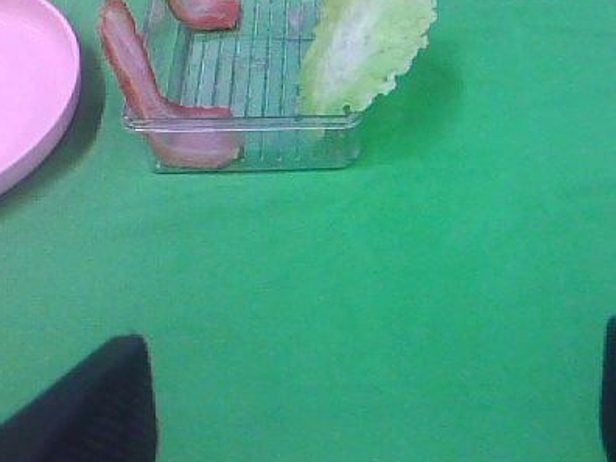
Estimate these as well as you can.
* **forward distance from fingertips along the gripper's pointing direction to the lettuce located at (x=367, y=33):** 346 mm
